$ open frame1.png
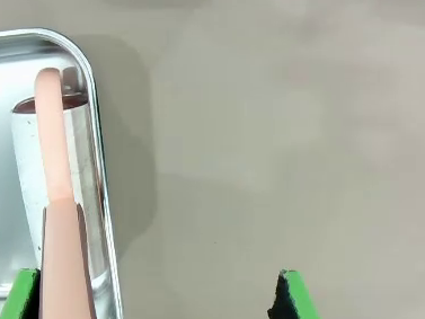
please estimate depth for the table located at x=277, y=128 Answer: Roughly 25.6 centimetres from the viewpoint.
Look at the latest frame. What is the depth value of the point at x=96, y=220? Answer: About 20.1 centimetres from the camera.
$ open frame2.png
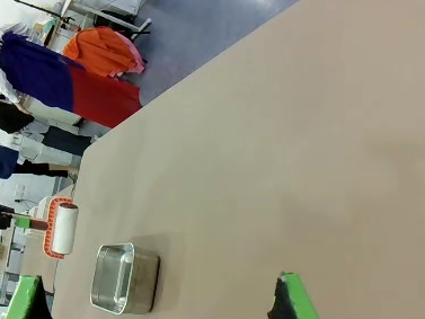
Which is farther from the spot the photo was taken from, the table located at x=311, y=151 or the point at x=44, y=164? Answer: The point at x=44, y=164 is more distant.
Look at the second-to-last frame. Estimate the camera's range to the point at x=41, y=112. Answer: Looks like 17.1 centimetres.
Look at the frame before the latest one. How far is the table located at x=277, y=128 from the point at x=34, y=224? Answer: Around 15.7 centimetres.
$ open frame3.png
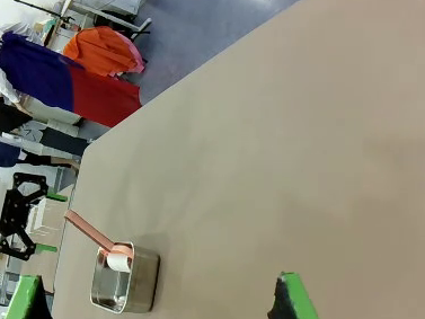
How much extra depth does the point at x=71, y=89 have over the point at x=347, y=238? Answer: It's 200.8 centimetres deeper.
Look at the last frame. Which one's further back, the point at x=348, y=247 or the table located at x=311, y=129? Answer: It would be the table located at x=311, y=129.
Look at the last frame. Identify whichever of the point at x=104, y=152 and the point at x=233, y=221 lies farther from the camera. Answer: The farther one is the point at x=104, y=152.
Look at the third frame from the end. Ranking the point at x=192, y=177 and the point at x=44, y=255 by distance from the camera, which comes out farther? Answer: The point at x=192, y=177 is the farther one.
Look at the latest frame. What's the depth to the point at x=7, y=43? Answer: Estimated at 218.2 centimetres.
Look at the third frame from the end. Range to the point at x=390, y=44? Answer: Close to 25.3 centimetres.
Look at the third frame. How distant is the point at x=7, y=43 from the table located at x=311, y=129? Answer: That's roughly 226.8 centimetres.
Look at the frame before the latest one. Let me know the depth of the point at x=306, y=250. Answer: The camera is 43.4 centimetres from the point at x=306, y=250.
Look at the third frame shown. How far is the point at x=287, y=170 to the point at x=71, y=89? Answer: approx 217.8 centimetres
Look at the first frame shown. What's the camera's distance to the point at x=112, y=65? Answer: Its depth is about 22.6 centimetres.
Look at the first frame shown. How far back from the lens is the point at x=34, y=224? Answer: Its depth is about 20.3 centimetres.
